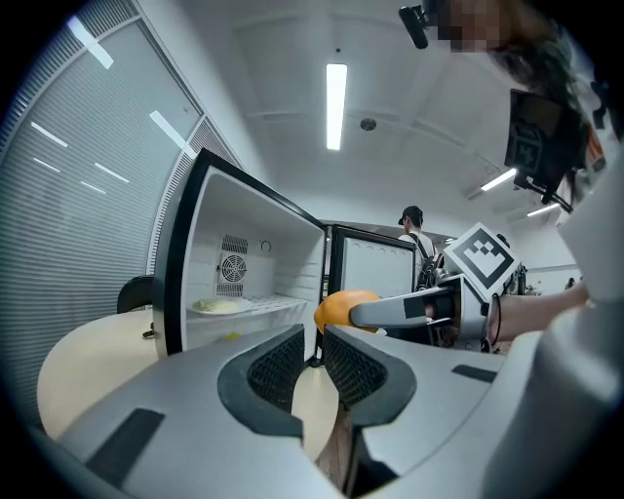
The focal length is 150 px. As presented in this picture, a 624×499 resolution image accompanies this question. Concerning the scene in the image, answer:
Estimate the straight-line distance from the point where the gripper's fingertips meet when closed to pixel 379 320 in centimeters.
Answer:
6.6

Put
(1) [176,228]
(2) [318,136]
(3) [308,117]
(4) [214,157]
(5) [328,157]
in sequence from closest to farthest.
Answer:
1. (1) [176,228]
2. (4) [214,157]
3. (3) [308,117]
4. (2) [318,136]
5. (5) [328,157]

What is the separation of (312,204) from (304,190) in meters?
0.325

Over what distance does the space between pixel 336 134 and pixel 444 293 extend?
217.8cm

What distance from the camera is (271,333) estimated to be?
92 mm

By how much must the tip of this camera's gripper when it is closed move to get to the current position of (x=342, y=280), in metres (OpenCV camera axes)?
(0.086, 0.041, 0.342)

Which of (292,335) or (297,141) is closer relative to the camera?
(292,335)

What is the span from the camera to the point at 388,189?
256.6 centimetres

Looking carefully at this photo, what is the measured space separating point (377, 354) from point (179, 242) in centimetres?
22.7

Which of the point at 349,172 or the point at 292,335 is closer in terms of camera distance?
the point at 292,335

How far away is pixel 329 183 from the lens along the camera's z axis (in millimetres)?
2685

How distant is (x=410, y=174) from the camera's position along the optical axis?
2.502 meters

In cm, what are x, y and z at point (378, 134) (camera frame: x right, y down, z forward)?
(100.2, -175.5, 178.9)

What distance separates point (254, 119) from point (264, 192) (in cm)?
240.6

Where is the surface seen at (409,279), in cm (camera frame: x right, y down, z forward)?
(40.1, 12.0, 53.8)

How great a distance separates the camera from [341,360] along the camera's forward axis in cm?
8.1

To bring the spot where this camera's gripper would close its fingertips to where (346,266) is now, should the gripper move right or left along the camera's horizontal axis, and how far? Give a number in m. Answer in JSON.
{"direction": "right", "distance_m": 0.100}

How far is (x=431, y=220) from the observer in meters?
2.528

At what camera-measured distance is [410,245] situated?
55.9 centimetres

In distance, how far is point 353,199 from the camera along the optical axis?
2636 mm

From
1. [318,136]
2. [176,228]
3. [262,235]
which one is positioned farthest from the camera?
[318,136]

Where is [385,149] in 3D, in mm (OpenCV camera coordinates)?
(1232, -1708, 2059)

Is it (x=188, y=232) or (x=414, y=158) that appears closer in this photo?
(x=188, y=232)

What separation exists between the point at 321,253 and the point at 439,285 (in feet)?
1.201

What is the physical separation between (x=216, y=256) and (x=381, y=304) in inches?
16.33

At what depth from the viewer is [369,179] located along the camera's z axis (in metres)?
2.598

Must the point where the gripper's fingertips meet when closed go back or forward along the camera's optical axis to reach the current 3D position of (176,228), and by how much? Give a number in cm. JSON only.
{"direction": "forward", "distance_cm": 3.5}
